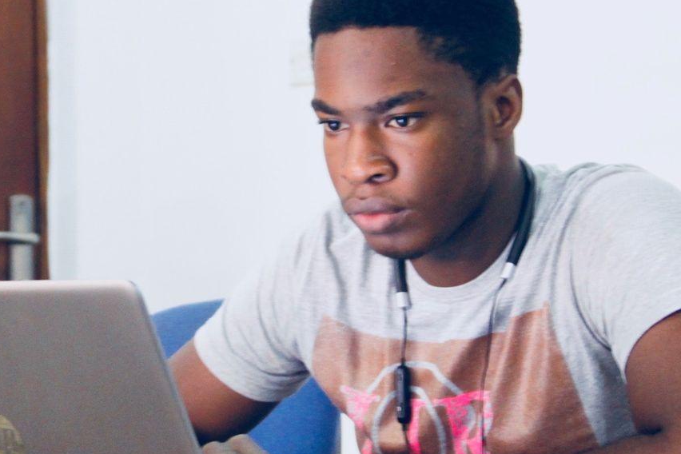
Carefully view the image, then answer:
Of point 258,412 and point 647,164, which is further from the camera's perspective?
point 647,164

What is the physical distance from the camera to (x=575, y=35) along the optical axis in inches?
107

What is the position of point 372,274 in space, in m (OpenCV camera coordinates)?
(0.03, 0.05, 1.53)

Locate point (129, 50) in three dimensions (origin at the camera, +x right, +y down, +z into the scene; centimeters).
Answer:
(-47, -40, 340)

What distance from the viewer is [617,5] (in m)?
2.67

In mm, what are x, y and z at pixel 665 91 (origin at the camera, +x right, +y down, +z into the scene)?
(554, -231, 2608)

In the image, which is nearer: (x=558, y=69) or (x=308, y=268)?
(x=308, y=268)

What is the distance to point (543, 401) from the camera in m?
1.40

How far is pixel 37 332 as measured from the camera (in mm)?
882

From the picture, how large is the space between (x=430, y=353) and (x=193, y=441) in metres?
0.61

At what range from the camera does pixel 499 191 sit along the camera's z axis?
146 cm

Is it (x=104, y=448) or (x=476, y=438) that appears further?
(x=476, y=438)

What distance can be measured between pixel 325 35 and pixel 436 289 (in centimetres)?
26

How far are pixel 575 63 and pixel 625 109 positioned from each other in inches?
5.3

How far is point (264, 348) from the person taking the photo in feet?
5.27

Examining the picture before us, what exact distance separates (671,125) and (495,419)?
131cm

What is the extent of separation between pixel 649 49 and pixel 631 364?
4.78 ft

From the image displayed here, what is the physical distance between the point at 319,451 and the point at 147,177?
1.77 meters

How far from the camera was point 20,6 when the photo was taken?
331cm

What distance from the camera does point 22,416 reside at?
0.93 m

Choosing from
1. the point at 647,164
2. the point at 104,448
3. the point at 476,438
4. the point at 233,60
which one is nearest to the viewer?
the point at 104,448

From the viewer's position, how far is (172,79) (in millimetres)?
3357

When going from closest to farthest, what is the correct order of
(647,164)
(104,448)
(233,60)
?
(104,448)
(647,164)
(233,60)
